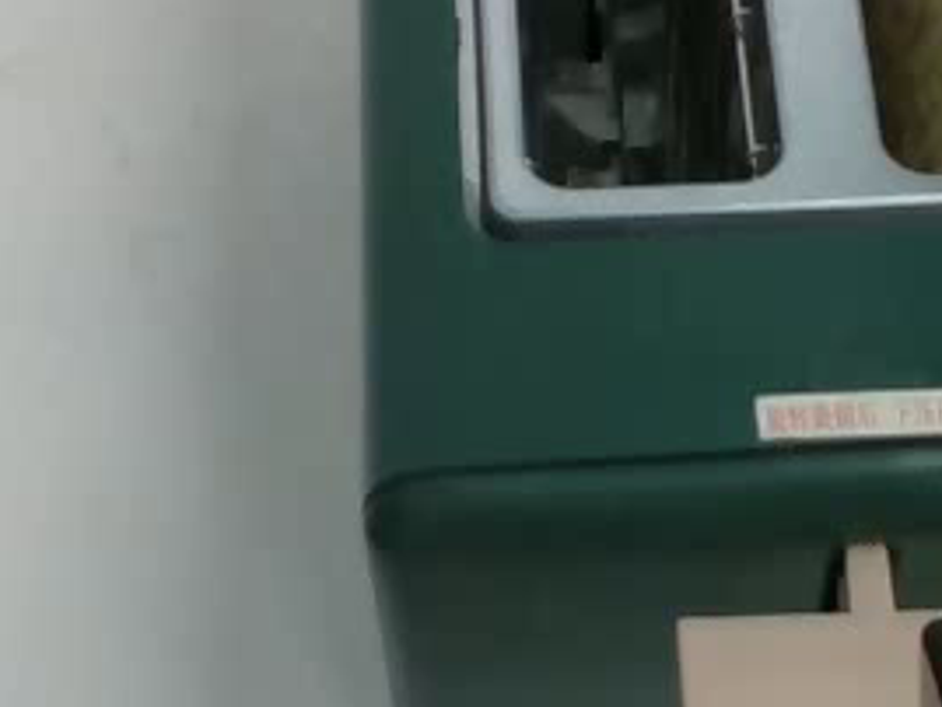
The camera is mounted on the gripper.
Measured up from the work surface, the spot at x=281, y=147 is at 0.000 m.
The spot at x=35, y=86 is 0.000 m above the work surface.
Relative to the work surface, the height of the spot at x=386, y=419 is 0.154 m.
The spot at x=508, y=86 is 0.158 m above the work surface.
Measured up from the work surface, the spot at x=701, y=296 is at 0.158 m.
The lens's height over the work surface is 0.384 m.
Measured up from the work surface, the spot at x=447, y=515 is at 0.153 m.
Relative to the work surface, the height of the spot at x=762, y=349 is 0.158 m.
